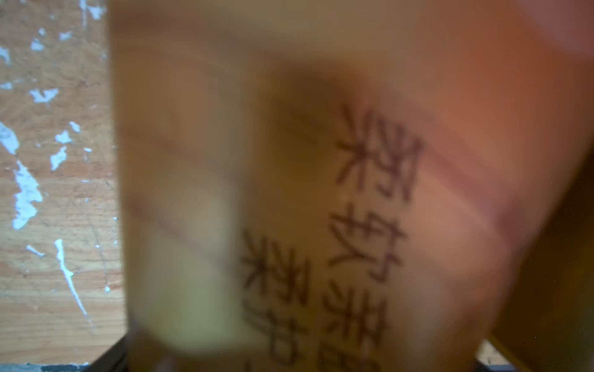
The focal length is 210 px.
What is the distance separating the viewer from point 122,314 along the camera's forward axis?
13.3 centimetres

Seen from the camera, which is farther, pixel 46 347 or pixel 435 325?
pixel 46 347

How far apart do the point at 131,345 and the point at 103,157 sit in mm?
91

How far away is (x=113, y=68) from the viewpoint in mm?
99

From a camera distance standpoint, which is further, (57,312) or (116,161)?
(57,312)

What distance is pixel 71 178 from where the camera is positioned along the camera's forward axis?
4.43 inches

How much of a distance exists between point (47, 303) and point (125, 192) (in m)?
0.10

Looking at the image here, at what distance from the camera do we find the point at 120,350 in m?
0.06

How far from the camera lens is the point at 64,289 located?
0.427 feet

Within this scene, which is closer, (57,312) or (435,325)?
(435,325)

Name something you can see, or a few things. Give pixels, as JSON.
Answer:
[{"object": "gold pack", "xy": [321, 193]}]

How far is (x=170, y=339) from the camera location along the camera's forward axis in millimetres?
64

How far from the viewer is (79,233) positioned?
0.12 m

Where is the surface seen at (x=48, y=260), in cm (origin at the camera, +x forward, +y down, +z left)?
(12.6, 4.5, 14.7)

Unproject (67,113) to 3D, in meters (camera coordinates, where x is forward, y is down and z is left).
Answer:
(0.105, -0.032, 0.113)

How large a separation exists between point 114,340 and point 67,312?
0.109 feet

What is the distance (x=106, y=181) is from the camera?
0.368 feet
